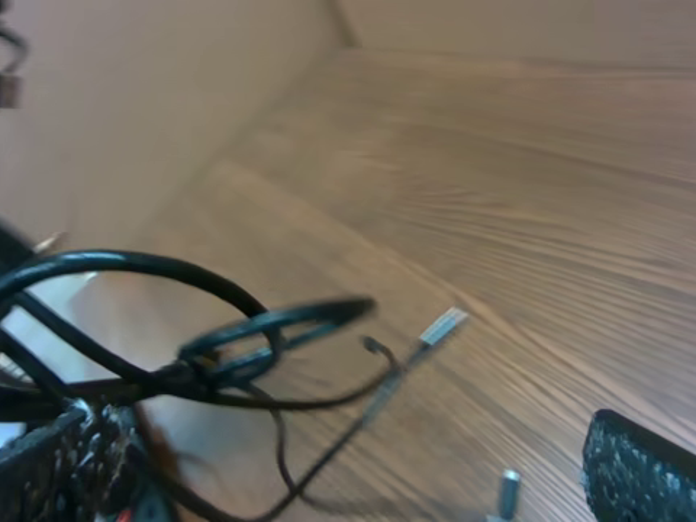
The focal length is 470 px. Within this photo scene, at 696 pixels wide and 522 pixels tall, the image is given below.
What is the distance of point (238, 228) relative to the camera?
792 millimetres

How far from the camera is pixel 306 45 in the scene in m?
1.03

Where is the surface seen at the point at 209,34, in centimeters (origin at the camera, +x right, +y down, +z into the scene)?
(-26.8, -44.2, 91.4)

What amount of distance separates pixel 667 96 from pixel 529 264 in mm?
271

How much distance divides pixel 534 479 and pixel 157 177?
867 millimetres

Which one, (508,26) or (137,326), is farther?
(137,326)

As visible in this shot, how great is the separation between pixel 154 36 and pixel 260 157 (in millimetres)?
284

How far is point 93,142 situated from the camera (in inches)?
34.24

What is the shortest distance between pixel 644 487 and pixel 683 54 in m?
0.63

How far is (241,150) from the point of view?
0.99 m

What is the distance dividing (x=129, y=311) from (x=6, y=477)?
2.603 ft

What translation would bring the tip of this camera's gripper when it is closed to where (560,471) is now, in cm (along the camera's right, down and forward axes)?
(15.8, 12.4, 25.3)

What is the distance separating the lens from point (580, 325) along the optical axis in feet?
1.35

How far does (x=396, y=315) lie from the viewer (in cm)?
51.7

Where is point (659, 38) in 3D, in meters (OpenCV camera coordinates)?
(0.364, -0.260, 0.534)

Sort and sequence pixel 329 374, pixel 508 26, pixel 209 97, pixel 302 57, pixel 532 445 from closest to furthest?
pixel 532 445
pixel 329 374
pixel 508 26
pixel 209 97
pixel 302 57

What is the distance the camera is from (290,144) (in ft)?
2.94

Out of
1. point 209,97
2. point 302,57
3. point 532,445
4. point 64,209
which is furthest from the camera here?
point 302,57

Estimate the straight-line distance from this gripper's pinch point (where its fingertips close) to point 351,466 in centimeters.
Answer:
36.9

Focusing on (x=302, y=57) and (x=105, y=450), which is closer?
(x=105, y=450)

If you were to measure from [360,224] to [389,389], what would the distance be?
255 millimetres

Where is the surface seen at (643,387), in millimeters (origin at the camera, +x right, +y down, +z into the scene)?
(228, 98, 356)

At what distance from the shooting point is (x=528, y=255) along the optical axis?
0.48 metres

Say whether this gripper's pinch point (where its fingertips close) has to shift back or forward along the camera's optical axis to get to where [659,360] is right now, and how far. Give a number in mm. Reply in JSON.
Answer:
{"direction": "forward", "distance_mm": 267}

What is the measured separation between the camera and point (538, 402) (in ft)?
1.27

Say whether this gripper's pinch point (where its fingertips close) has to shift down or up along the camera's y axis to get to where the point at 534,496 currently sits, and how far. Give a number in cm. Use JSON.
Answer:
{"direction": "down", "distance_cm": 14.1}

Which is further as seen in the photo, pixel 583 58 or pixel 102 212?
pixel 102 212
